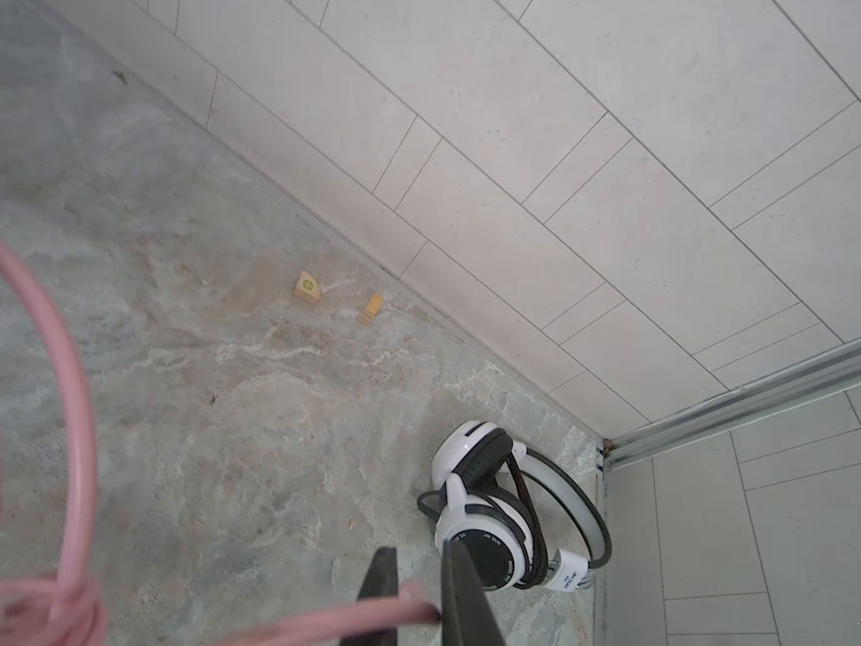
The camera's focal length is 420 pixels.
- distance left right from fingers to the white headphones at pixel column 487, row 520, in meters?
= right: 0.071
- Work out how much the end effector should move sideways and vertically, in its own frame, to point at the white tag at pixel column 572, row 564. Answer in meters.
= right: 0.160, down: 0.305
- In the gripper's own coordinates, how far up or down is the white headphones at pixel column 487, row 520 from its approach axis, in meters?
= down: 0.252
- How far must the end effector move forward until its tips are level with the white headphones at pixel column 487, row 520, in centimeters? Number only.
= 22.5
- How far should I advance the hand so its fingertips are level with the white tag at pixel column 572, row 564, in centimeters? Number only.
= 21.9
